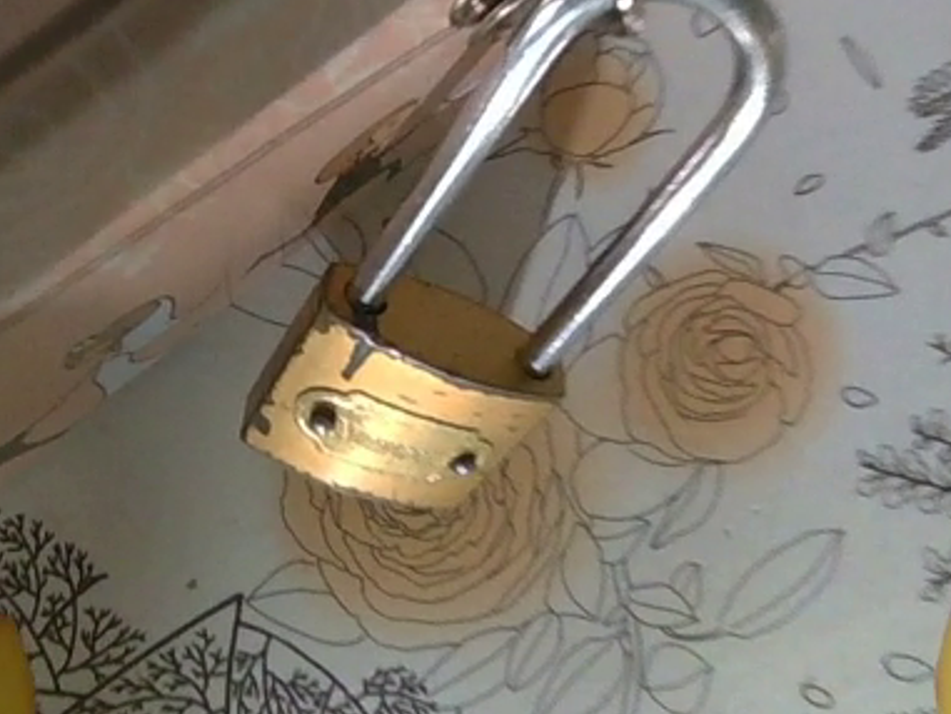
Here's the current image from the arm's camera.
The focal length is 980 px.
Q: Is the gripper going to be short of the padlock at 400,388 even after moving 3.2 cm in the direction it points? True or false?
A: false
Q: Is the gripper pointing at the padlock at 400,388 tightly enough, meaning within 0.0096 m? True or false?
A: false
